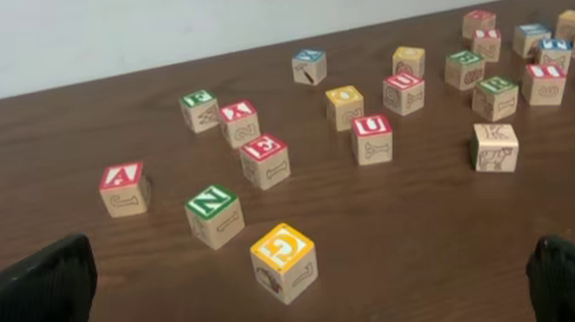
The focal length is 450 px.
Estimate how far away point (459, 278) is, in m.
0.28
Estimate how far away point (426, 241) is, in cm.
30.8
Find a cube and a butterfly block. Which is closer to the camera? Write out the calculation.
Cube: at (214, 213), depth ≈ 30.9 cm
Butterfly block: at (126, 189), depth ≈ 34.4 cm
Depths: 30.9 < 34.4
Answer: cube
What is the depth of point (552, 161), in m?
0.37
